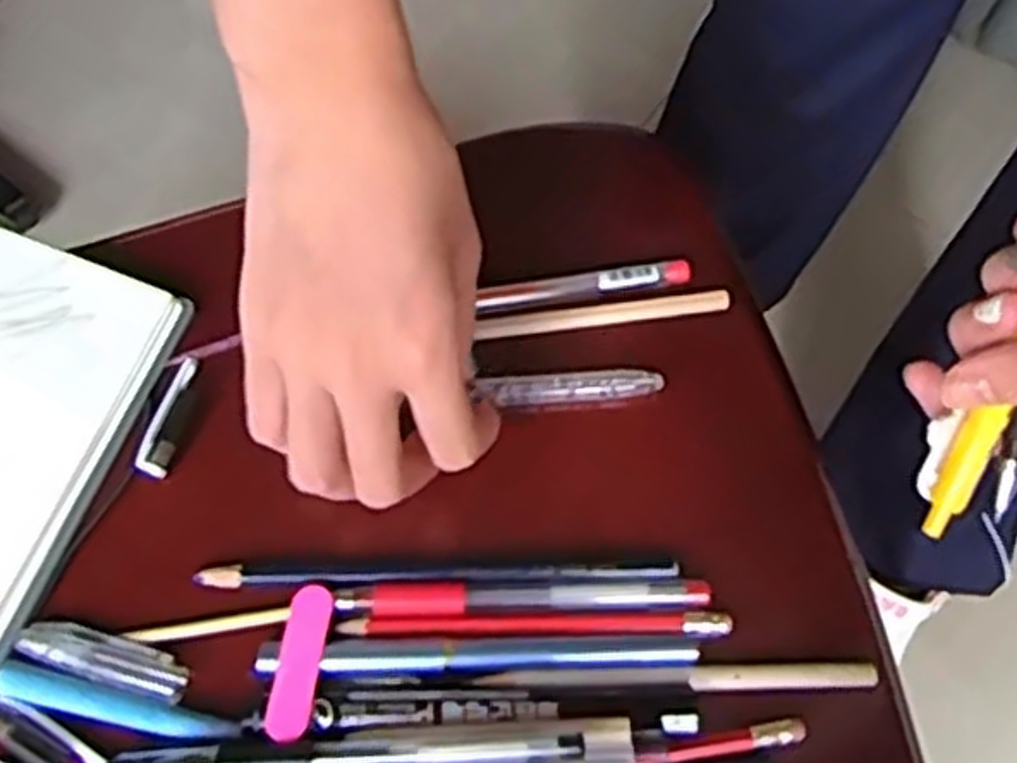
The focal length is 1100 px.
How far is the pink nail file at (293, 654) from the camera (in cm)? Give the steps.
Edge pixels: (314, 584), (282, 743)
Actual size parallel to the image plane ≈ 5.2 cm
Size in pixels = √((314 − 282)² + (743 − 584)²) = 162 px
Depth = focal length × actual size / size in pixels = 1100 × 5.2 / 162 = 35.3 cm
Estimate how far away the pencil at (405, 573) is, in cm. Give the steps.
Edge pixels: (191, 576), (681, 567)
Actual size parallel to the image plane ≈ 16.4 cm
Size in pixels = √((681 − 191)² + (576 − 567)²) = 490 px
Depth = focal length × actual size / size in pixels = 1100 × 16.4 / 490 = 36.8 cm
